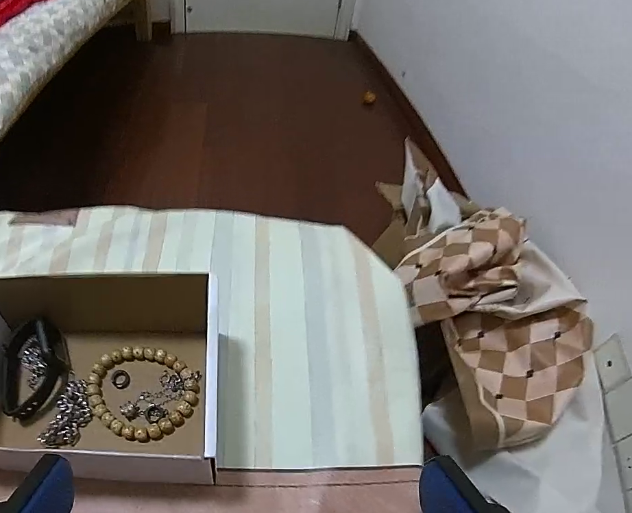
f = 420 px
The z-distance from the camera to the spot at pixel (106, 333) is 28.9 centimetres.
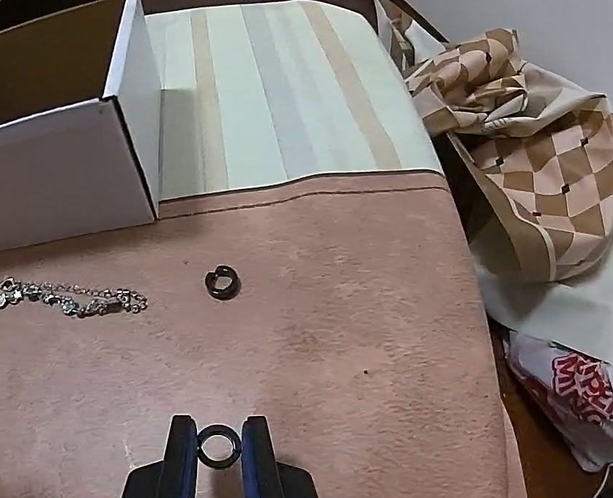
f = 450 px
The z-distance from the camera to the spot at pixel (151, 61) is 22.8 centimetres.
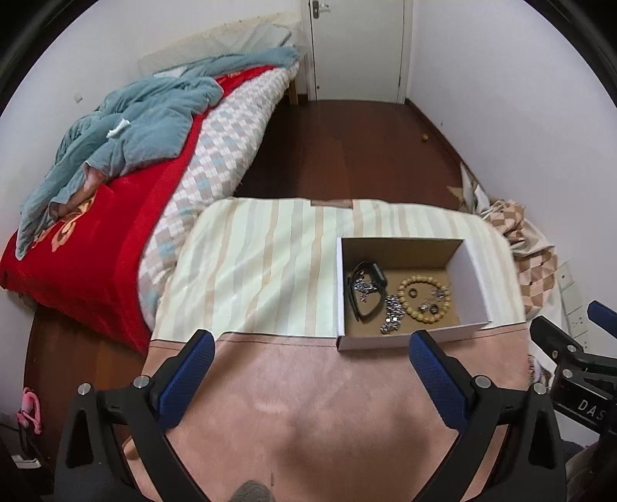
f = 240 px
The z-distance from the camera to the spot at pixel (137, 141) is 44.7 centimetres.
